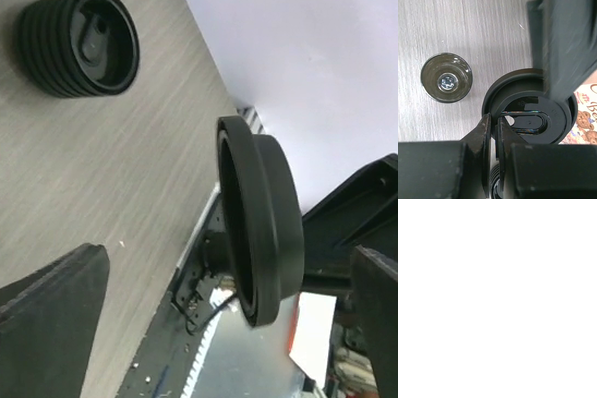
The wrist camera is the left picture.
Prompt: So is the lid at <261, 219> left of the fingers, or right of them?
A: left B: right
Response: B

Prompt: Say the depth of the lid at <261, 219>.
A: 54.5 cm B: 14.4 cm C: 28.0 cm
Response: B

